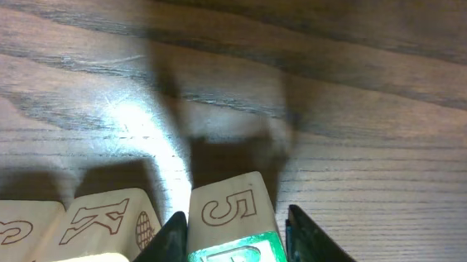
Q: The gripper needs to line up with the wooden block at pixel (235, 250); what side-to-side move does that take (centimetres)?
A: 0.2 to the right
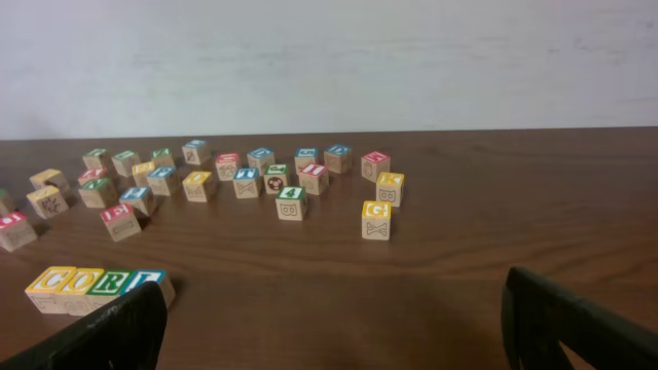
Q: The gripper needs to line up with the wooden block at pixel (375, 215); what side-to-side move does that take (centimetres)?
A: 5.1 to the right
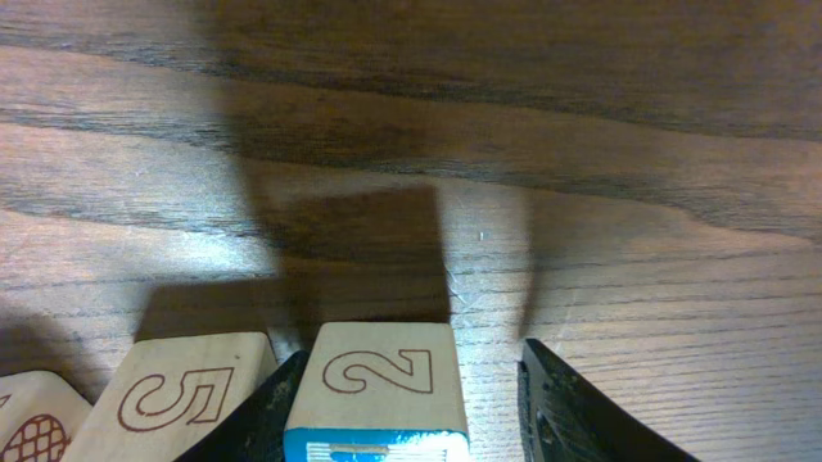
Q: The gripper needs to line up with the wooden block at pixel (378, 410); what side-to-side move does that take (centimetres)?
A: 0.5 to the left
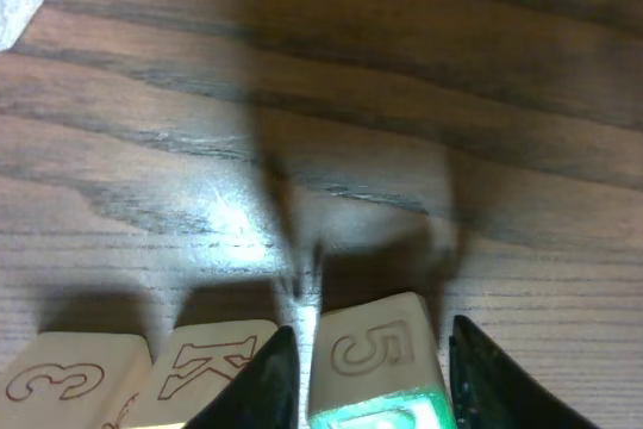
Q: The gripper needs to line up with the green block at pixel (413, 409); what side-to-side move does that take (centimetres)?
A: 1.1 to the right
